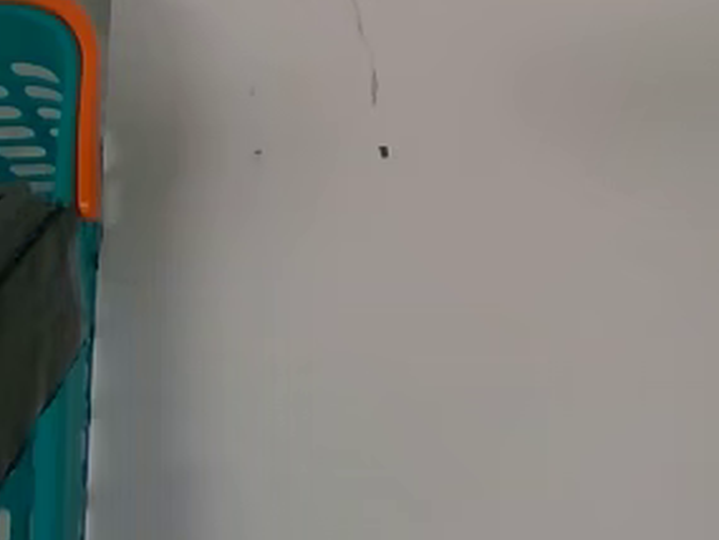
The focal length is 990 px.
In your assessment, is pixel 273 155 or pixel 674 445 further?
pixel 273 155

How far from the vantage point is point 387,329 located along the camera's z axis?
433 millimetres

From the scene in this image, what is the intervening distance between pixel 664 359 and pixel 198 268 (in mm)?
207

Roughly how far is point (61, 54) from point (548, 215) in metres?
0.229

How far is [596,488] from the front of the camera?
1.332 feet

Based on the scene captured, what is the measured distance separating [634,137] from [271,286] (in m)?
0.182

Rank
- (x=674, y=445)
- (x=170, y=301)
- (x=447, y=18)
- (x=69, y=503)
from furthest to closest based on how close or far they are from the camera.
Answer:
(x=447, y=18), (x=170, y=301), (x=674, y=445), (x=69, y=503)

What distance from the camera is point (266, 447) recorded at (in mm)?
421

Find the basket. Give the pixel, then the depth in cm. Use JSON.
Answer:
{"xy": [59, 468], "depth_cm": 37.0}

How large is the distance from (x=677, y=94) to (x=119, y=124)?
0.267m

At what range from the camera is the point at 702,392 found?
415 mm

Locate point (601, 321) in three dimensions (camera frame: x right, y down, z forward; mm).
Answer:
(106, 23, 428)

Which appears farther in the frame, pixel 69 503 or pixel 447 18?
pixel 447 18

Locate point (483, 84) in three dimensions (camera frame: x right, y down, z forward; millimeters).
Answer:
(60, -90, 469)

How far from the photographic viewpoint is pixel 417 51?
0.476 meters

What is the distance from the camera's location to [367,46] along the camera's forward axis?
0.479 meters

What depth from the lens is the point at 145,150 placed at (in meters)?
0.469

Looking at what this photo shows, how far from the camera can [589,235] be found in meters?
0.440
